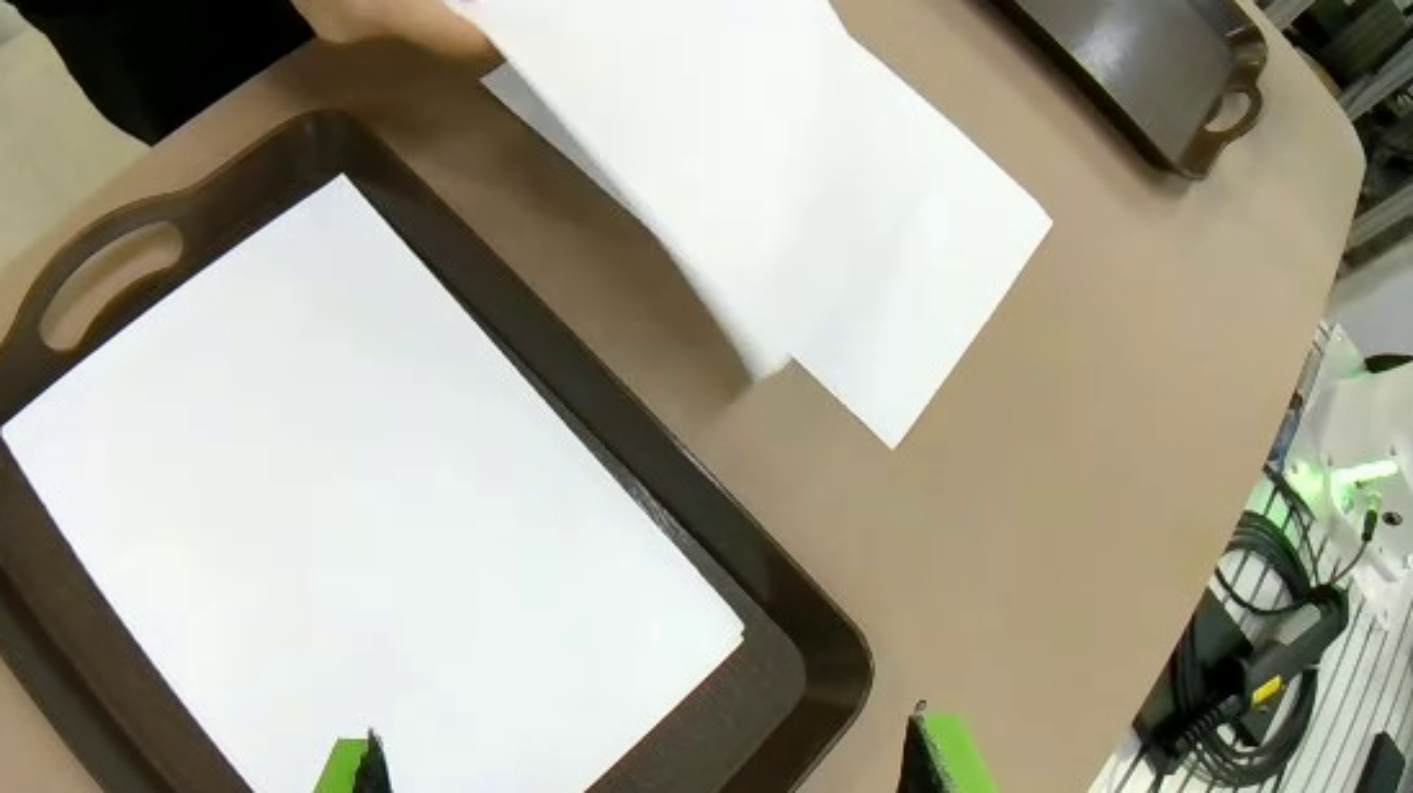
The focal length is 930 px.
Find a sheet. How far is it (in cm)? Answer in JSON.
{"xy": [346, 529], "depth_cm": 40.1}
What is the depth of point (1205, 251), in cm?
57.6
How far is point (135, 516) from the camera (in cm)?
38.2
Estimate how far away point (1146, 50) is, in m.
0.61
